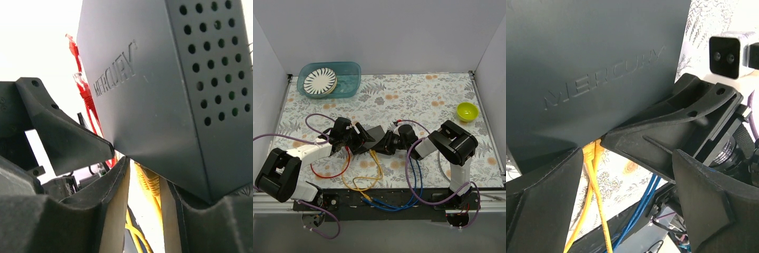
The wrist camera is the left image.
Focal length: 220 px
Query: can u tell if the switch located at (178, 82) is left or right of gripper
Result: right
